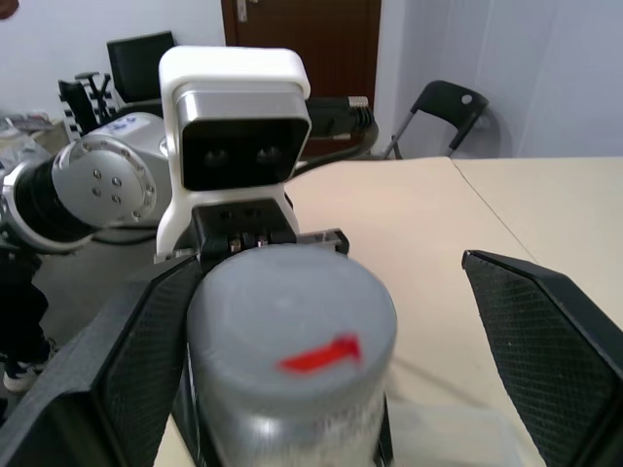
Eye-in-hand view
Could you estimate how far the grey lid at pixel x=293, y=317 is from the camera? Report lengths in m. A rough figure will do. around 0.08 m
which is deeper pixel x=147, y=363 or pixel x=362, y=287 pixel x=362, y=287
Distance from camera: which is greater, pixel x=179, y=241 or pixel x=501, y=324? pixel x=179, y=241
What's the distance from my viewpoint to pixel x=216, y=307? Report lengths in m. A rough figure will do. around 0.09 m
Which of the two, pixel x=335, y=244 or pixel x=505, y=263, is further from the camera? pixel x=335, y=244
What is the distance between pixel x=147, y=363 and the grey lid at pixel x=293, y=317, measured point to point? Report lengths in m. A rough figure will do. around 0.03 m
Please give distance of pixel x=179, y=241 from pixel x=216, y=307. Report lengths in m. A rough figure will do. around 0.08 m
